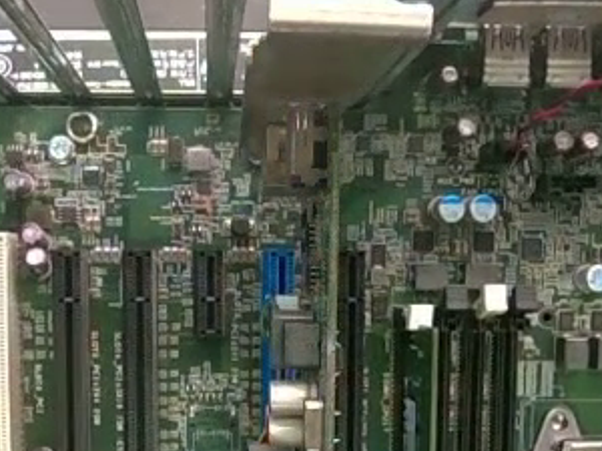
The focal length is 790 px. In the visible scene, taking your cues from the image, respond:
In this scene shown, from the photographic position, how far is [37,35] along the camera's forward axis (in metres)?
0.17

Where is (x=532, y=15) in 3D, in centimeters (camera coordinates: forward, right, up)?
(22.3, 6.1, 5.5)

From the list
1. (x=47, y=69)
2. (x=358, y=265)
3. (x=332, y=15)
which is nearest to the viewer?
(x=332, y=15)

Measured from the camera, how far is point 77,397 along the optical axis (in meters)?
0.23

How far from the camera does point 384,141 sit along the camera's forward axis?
24.4cm

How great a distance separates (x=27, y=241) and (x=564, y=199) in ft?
0.53

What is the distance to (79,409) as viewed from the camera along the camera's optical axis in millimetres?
226

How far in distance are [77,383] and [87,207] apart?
0.05 m

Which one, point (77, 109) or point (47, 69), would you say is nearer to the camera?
point (47, 69)

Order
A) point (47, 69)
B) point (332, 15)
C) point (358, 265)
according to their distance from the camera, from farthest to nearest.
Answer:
point (358, 265) > point (47, 69) > point (332, 15)

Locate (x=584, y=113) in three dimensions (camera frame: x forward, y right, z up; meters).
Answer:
(0.250, 0.085, 0.033)

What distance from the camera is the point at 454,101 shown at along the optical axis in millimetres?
246

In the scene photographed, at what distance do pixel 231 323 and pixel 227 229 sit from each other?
0.03 meters

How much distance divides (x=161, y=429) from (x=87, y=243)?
0.197ft

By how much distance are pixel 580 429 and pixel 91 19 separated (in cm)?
18.5

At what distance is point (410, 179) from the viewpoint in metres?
0.24

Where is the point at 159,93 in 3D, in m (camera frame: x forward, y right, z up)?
(0.226, -0.040, 0.037)

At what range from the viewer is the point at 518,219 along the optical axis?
0.25 meters

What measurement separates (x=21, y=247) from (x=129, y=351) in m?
0.04

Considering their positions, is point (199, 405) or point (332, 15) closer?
point (332, 15)

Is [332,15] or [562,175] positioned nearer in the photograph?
[332,15]

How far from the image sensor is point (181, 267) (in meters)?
0.23

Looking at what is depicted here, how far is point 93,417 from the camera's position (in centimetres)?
22.7
